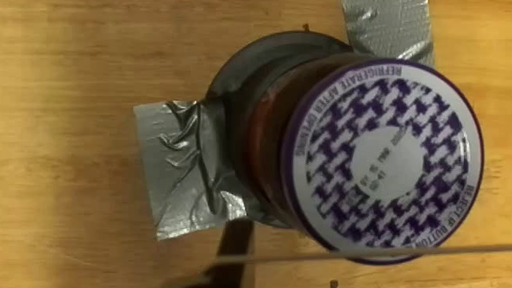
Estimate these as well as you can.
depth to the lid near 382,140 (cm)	17.5
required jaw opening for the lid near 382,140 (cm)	6.4
